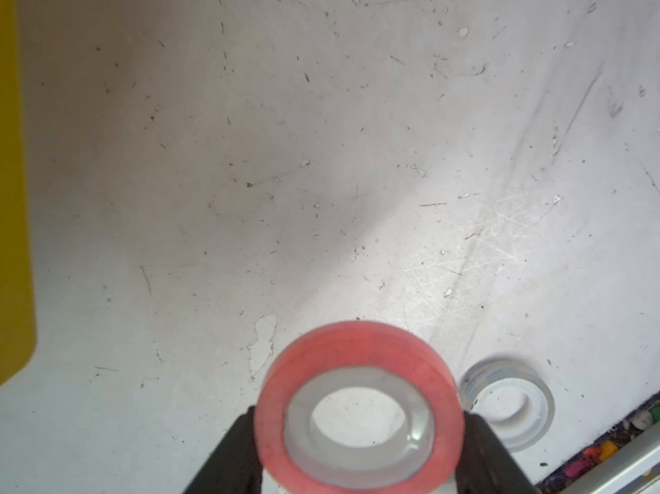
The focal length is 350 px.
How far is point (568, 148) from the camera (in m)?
0.158
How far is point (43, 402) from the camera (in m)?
0.192
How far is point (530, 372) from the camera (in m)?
0.177
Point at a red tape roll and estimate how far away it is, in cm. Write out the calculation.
Location: (358, 343)
Opposite edges: (254, 416), (462, 416)
Apparent size = 462 − 254 = 208 px
Physical size ≈ 5.0 cm
Depth = focal length × physical size / apparent size = 350 × 5.0 / 208 = 8.4 cm
